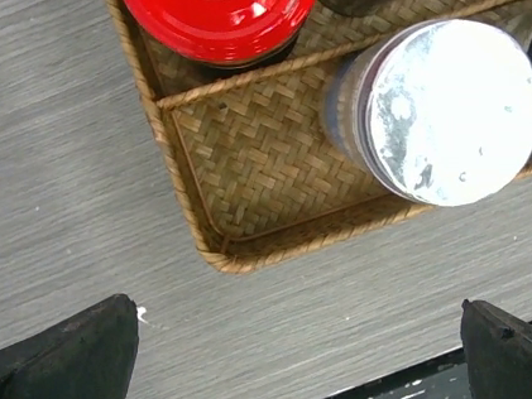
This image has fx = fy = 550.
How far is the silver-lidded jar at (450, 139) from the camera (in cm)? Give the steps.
Actual size ≈ 5.6 cm
Opposite edges: (396, 36), (481, 198)
Size in the image = sqrt((481 - 396)^2 + (198 - 36)^2) = 183 px
Distance = focal length * actual size / size in the image = 550 * 5.6 / 183 = 16.8 cm
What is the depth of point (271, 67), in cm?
24.5
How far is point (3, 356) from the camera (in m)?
0.098
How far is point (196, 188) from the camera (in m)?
0.314
